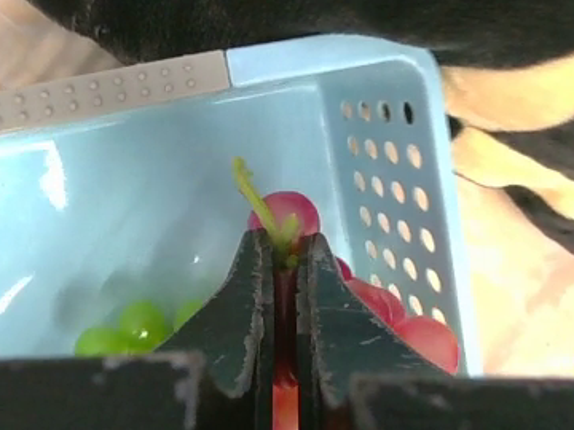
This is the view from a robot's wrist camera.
Would you say pixel [541, 0] or pixel [37, 168] is farther from the camera?
pixel [37, 168]

Would you say the light blue latticed basket at [74, 97] or pixel [388, 346] is farther from the camera?
light blue latticed basket at [74, 97]

Would you say pixel [252, 273] or pixel [39, 172] is farther from the camera?
pixel [39, 172]

Would you say pixel [62, 2] or pixel [297, 125] is farther from the camera?
pixel [297, 125]

